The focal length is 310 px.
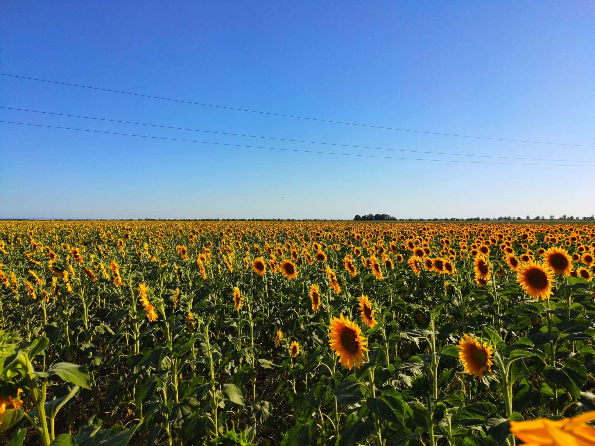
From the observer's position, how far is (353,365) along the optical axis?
278 centimetres

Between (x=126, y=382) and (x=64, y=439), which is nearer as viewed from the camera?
(x=64, y=439)

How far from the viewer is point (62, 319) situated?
5.13 m

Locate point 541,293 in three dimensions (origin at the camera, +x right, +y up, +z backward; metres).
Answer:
(2.91, -0.85, -3.71)

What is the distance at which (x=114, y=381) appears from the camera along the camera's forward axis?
375 cm

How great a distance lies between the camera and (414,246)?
10781 mm

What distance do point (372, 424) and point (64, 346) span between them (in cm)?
496

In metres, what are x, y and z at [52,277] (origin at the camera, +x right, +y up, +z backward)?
(-5.12, -1.14, -6.49)

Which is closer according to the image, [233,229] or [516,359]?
[516,359]

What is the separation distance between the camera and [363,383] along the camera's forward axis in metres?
2.33

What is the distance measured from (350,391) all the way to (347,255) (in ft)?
20.8

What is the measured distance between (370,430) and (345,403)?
22 centimetres

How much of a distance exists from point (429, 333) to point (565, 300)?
105 inches

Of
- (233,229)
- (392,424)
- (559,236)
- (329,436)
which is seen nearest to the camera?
(392,424)

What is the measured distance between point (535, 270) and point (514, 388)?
1550 millimetres

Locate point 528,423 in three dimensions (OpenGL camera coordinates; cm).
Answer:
(28, -24, -37)

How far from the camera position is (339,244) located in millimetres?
14844

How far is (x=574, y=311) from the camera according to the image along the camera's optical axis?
312 centimetres

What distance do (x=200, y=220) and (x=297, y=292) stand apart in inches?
2726

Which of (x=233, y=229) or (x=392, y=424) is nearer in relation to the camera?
(x=392, y=424)

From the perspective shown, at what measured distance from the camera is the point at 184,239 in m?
18.3

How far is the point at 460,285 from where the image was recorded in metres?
5.27

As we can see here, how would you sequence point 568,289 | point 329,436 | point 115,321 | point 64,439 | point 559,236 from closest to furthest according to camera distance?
point 64,439
point 329,436
point 568,289
point 115,321
point 559,236
